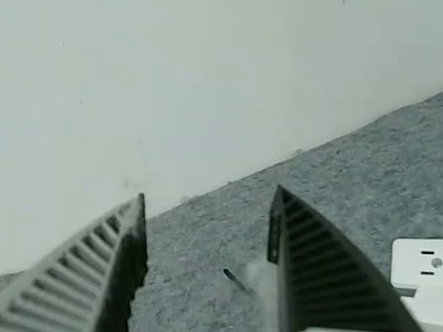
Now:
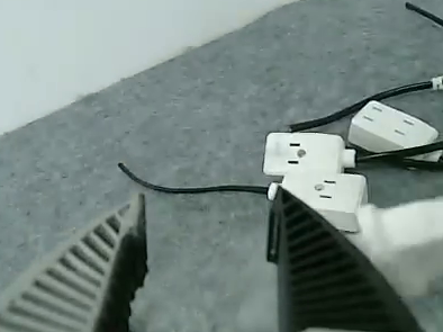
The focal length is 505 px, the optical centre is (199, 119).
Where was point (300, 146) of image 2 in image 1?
[435, 255]
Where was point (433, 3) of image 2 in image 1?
out of view
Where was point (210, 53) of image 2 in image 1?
[321, 157]
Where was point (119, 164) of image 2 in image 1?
[224, 270]
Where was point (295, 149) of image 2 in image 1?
[428, 257]
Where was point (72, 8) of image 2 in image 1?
[183, 111]
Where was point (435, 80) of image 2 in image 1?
out of view
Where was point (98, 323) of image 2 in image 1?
on the gripper
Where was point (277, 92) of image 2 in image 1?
[399, 197]
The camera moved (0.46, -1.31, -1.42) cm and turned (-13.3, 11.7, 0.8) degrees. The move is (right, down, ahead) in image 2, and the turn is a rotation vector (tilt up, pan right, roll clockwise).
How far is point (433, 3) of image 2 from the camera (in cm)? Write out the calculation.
Same point in image 1: out of view, so can't triangulate
Depth ≈ 46.8 cm
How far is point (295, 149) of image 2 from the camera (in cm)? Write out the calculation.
Same point in image 1: (428, 257)
Lens distortion: small
Without the rotation = (428, 257) rotated by (13.3, -11.7, -0.8) degrees = (308, 129)
Parallax in y = 129 − 149 = -20 px
Pixels from centre = 129 − 119 = 10 px
Depth = (focal length × move down − pixels from centre × move ahead) / parallax = (505 × (-1.31) − 10 × (-1.42)) / (-20) = (-661.55 − (-14.2)) / (-20) = -647.35 / (-20) = 32.4 cm
